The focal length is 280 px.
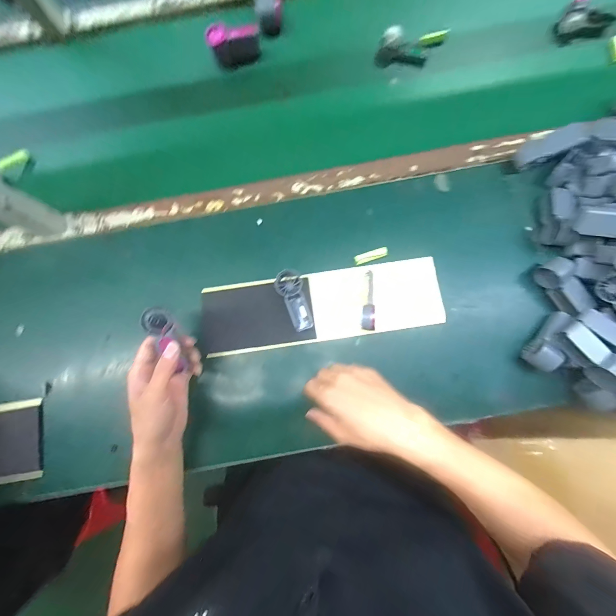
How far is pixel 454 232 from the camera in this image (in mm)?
471

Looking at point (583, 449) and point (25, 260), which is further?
point (25, 260)

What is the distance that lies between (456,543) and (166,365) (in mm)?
361

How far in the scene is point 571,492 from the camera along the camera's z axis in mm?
360

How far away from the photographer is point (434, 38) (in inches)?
20.44

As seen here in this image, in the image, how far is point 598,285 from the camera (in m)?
0.41

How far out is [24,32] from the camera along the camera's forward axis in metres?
0.55

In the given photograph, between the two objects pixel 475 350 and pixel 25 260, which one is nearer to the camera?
pixel 475 350

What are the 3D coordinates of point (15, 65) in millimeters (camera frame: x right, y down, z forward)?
(-612, -509, 593)

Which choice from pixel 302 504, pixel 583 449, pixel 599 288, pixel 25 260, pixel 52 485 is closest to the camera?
pixel 302 504

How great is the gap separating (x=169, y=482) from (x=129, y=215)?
17.03 inches

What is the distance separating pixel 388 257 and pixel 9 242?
676mm

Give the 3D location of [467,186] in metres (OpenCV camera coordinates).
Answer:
(0.271, -0.207, 0.481)

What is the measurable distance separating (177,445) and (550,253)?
627mm

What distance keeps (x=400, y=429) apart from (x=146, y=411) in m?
0.30

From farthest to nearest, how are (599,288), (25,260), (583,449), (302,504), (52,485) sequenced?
(25,260) > (52,485) > (599,288) > (583,449) > (302,504)

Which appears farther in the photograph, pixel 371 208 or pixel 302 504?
pixel 371 208

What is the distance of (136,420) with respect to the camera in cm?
34.9

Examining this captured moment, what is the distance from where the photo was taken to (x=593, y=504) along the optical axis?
34.9cm

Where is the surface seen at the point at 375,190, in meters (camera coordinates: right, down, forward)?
(0.112, -0.196, 0.472)

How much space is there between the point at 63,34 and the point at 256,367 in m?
0.73

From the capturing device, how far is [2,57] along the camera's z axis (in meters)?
0.58

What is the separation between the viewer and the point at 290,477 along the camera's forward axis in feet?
1.23
